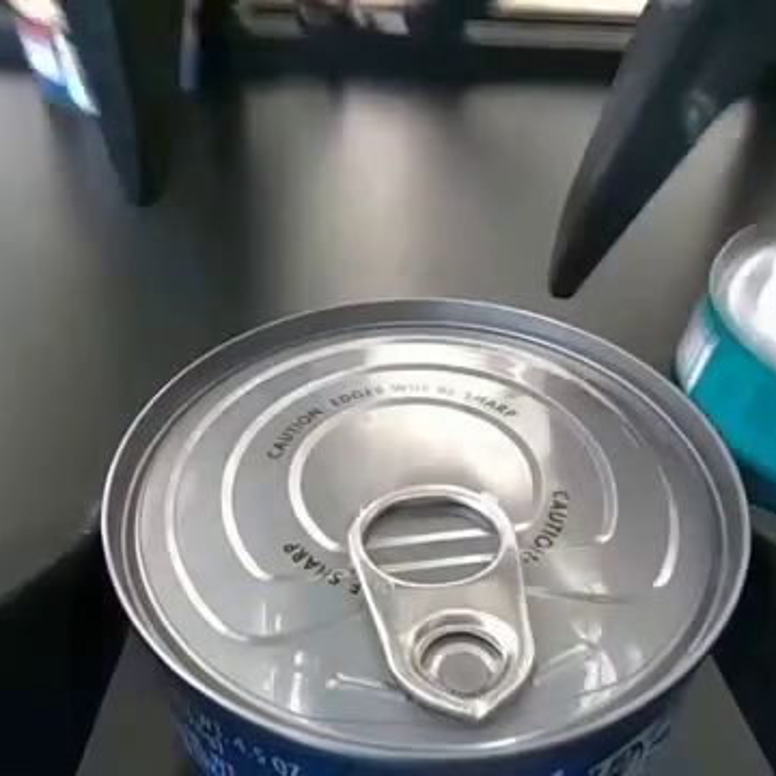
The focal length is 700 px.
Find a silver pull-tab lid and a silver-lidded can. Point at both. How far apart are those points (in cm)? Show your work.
Silver pull-tab lid: at (455, 634), depth ≈ 7.6 cm
Silver-lidded can: at (425, 518), depth ≈ 8.8 cm
Offset in the image plane ≈ 1.1 cm
Depth offset = 8.8 − 7.6 = 1.2 cm
Straight-line distance = √(offset in the image plane² + depth offset²) = √(1.1² + 1.2²) = 1.6 cm
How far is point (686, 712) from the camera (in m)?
0.14
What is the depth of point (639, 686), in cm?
7.1
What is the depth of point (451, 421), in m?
0.10
